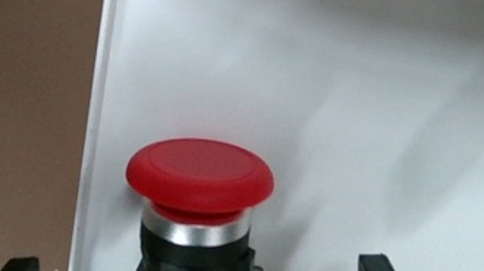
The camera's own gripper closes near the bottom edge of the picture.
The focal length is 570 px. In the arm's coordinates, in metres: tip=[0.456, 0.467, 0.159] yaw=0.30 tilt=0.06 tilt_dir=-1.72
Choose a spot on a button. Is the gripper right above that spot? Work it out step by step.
Button: at (197, 252)
Going straight down, the gripper lands at: (199, 268)
Offset right in the image ~ 0.002 m
Offset up in the image ~ 0.016 m
Image right, in the arm's axes = (cos(yaw), sin(yaw)) = (cos(0.30), sin(0.30)) = (0.955, 0.296)
Image up, in the arm's axes = (-sin(yaw), cos(yaw)) = (-0.296, 0.955)
Move = offset right * image right + offset up * image up = 0.002 * (0.955, 0.296) + 0.016 * (-0.296, 0.955) = (-0.003, 0.016) m
New position = tip + move = (0.456, 0.467) + (-0.003, 0.016) = (0.453, 0.483) m
Distance to move = sqrt((-0.003)**2 + 0.016**2) = 0.016 m
Lined up (within 0.02 m)? 0.016 < 0.02, so yes
